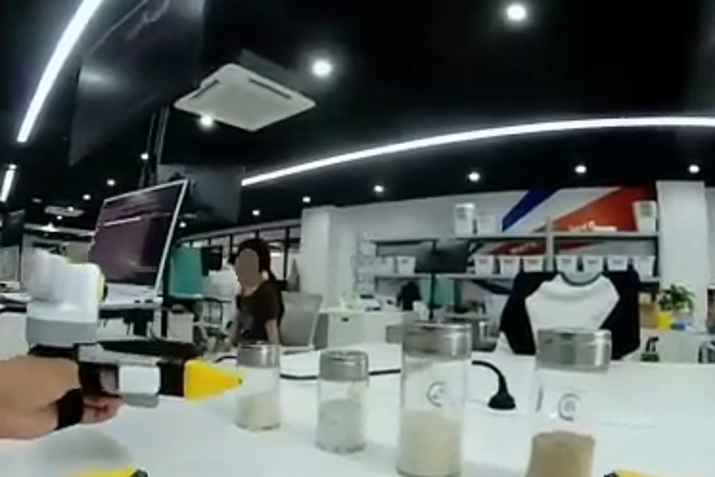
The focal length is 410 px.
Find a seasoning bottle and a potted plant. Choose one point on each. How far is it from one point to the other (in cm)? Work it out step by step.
Seasoning bottle: at (432, 349), depth ≈ 29.0 cm
Potted plant: at (675, 301), depth ≈ 237.9 cm
Gap across the image ≈ 215.9 cm
Depth gap = 237.9 − 29.0 = 208.9 cm
Distance = √(gap across the image² + depth gap²) = √(215.9² + 208.9²) = 300.4 cm
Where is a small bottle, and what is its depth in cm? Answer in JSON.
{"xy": [344, 368], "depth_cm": 34.8}
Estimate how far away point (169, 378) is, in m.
0.263
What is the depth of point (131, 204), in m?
0.789
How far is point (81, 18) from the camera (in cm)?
155.3
